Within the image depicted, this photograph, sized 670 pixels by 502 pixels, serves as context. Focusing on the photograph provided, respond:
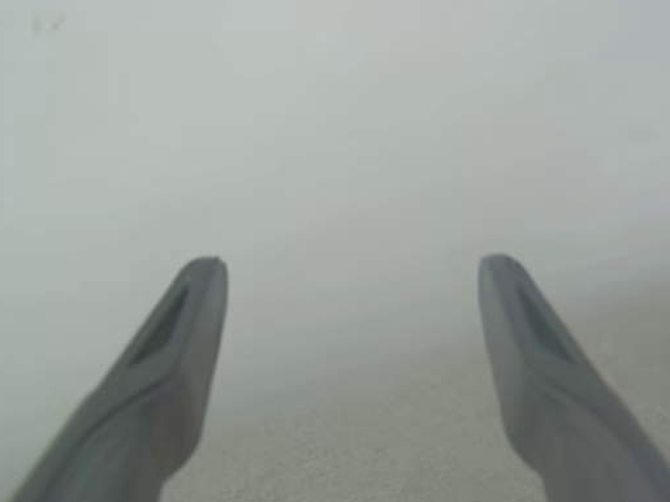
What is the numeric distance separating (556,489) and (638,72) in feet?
2.147

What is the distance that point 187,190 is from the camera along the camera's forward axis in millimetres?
529

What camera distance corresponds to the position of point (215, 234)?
0.550 m

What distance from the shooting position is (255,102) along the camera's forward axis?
51.8 cm

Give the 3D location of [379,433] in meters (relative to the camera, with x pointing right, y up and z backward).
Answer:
(0.027, -0.112, -0.392)

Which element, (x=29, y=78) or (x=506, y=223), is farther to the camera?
(x=506, y=223)

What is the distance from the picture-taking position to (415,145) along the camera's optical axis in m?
0.577

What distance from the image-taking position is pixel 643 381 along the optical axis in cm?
39.5

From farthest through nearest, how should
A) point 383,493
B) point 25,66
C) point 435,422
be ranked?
point 25,66, point 435,422, point 383,493

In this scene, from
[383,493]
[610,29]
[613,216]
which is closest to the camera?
[383,493]

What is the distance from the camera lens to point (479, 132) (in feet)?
1.943

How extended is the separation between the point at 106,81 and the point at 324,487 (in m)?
0.331

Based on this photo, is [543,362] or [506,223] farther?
[506,223]

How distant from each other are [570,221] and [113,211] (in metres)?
0.455

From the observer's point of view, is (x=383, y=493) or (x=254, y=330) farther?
(x=254, y=330)

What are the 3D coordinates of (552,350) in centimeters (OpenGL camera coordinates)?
(2.8, -1.3, -8.1)

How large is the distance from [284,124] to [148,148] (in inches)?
4.33

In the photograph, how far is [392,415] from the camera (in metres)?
0.404

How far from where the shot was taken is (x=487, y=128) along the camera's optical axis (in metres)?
0.594

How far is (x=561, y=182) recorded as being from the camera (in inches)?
25.35

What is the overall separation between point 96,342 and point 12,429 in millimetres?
107

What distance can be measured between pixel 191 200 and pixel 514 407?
1.564 ft

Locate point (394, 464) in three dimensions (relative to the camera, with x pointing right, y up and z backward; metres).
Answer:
(0.034, -0.122, -0.362)
